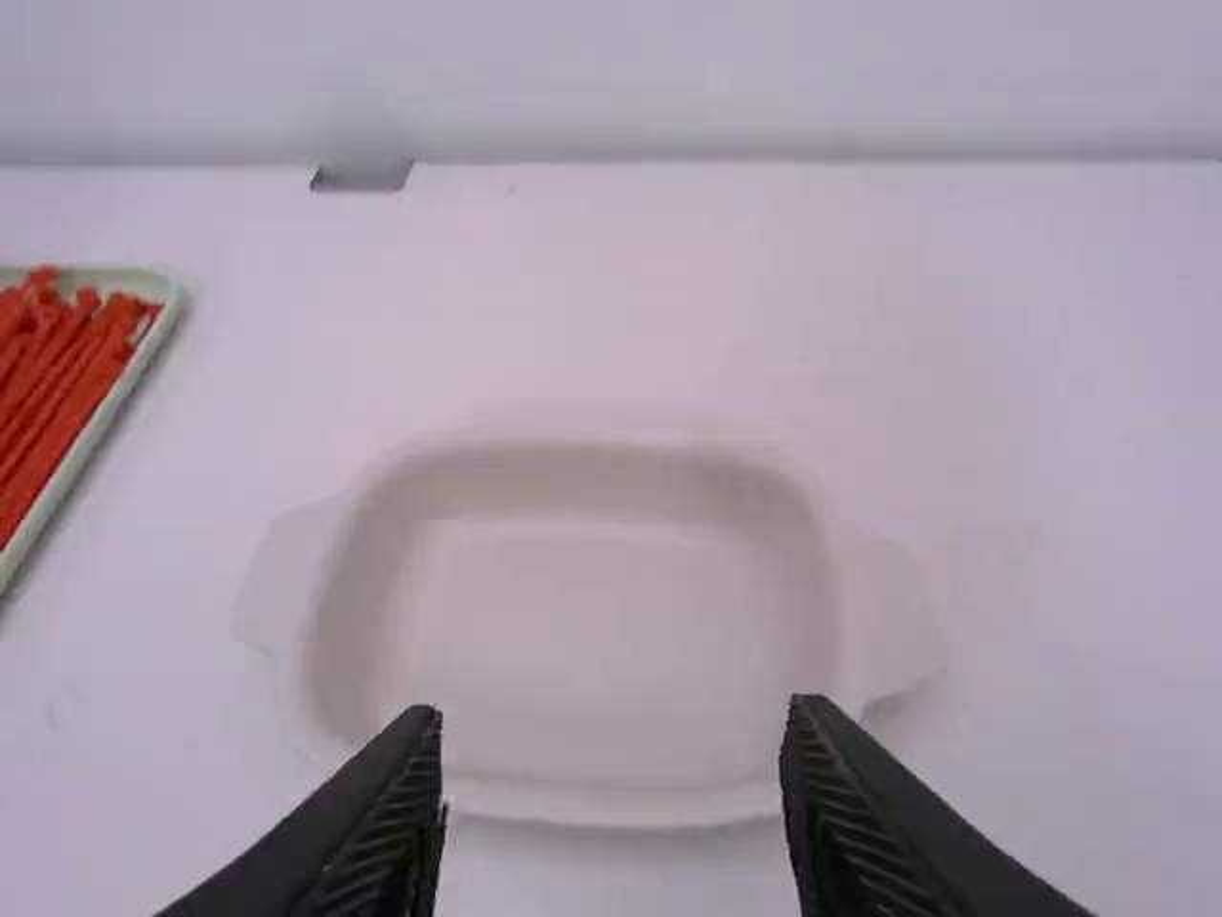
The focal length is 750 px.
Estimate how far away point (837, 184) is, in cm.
46.6
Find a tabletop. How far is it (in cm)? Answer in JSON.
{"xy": [993, 287], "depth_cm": 40.1}
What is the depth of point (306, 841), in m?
0.062
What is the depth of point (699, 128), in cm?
48.8
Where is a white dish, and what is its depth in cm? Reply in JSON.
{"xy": [573, 469], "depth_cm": 31.1}
